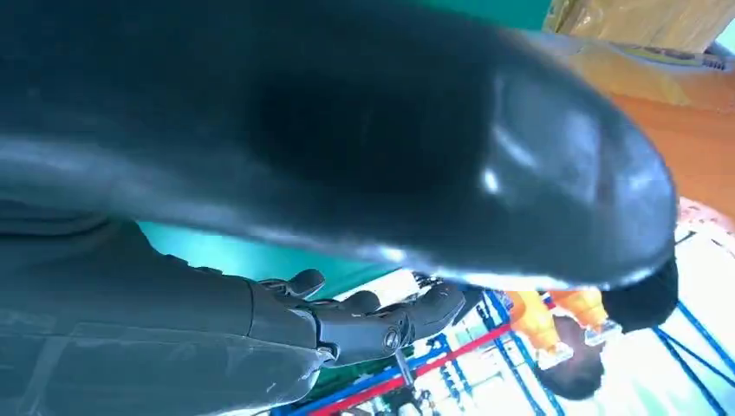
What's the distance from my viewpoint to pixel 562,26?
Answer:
Approximately 35.1 cm
